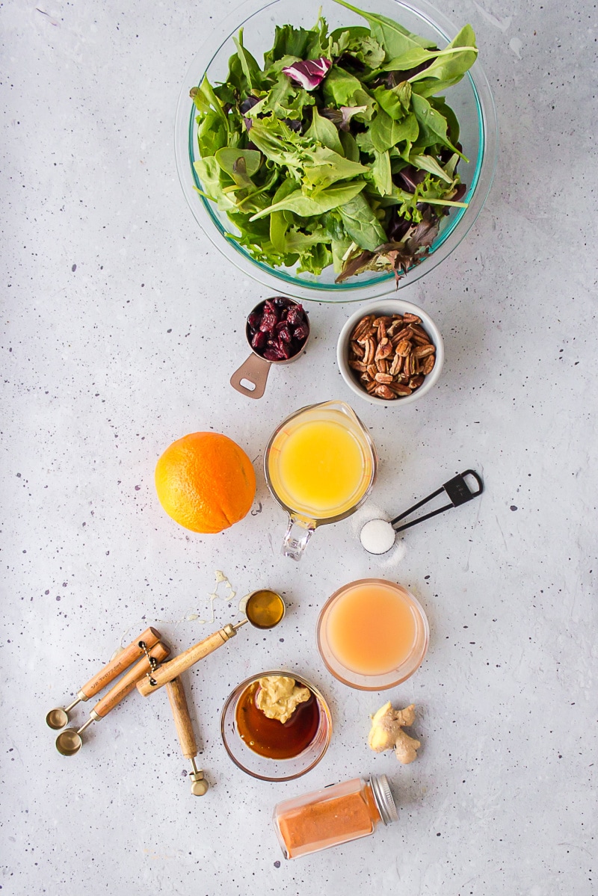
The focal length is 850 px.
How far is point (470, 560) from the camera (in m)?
0.683
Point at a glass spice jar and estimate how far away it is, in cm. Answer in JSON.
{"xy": [333, 815], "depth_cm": 66.9}
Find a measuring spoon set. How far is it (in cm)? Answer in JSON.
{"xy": [158, 678], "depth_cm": 67.8}
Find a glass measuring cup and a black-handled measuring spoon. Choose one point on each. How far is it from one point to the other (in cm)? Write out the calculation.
Glass measuring cup: at (319, 469), depth ≈ 66.2 cm
Black-handled measuring spoon: at (388, 530), depth ≈ 67.4 cm
Gap across the image ≈ 7.3 cm
Depth gap = 67.4 - 66.2 = 1.2 cm
Total distance = √(gap across the image² + depth gap²) = √(7.3² + 1.2²) = 7.4 cm
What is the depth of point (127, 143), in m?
0.701
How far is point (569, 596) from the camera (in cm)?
67.8
